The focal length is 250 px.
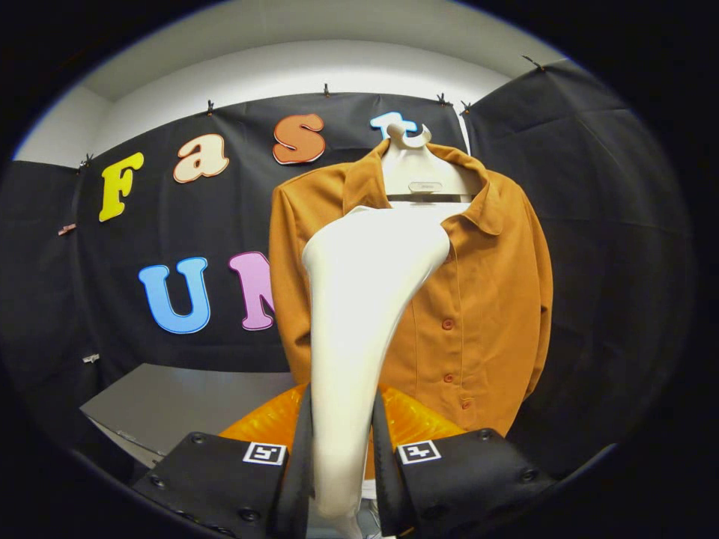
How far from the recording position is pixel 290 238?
0.290 m

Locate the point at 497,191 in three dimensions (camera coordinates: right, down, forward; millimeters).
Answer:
(214, -139, 318)

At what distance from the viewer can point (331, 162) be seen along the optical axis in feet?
2.642

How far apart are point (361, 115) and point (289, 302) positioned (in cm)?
93.5

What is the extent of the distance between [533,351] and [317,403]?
37.5 centimetres

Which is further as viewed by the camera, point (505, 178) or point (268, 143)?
point (268, 143)

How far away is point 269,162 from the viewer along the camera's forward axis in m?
0.760

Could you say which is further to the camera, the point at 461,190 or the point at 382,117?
the point at 382,117

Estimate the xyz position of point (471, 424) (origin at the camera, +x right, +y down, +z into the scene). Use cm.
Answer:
(19.2, 28.9, 29.5)

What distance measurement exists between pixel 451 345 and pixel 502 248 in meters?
0.172

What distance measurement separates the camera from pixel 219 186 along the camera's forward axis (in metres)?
0.728

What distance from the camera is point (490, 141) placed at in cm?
80.9

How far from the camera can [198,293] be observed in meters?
0.743

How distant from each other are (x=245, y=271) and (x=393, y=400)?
77.9 cm

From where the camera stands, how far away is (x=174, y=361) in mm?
737

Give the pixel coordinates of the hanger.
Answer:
(425, 188)

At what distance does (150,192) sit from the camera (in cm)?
65.3
